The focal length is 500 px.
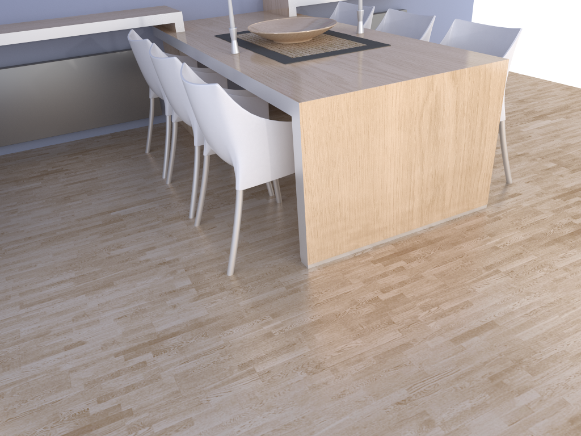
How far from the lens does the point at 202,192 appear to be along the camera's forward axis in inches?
95.4

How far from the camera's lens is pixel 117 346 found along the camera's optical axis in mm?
1794

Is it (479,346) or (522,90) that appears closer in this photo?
(479,346)

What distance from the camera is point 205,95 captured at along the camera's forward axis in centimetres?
186

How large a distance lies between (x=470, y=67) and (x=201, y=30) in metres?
1.92

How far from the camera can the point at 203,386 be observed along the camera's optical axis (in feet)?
5.28

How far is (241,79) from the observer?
7.34 feet

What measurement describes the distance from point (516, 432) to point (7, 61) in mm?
3559

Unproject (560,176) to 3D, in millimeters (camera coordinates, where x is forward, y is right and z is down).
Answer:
(2729, 1463, -223)

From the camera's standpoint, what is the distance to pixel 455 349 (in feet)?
5.51

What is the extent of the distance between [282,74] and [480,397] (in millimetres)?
1452

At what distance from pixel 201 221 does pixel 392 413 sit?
1.42 meters

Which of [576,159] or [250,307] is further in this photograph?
[576,159]

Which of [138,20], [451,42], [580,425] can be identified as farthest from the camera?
[138,20]

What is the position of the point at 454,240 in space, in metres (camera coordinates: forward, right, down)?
(2.25, 0.73, 0.10)

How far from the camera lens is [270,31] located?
9.40 feet

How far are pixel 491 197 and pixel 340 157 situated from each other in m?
1.04

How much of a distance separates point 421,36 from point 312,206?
156cm

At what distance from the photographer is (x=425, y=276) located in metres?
2.04

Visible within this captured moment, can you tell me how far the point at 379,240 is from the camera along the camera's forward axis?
7.38 ft

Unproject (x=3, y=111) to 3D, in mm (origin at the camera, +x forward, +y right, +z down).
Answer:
(3374, -1923, -713)

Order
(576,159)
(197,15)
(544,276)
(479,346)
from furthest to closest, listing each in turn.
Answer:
(197,15) > (576,159) > (544,276) > (479,346)

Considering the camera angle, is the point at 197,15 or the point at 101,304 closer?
the point at 101,304
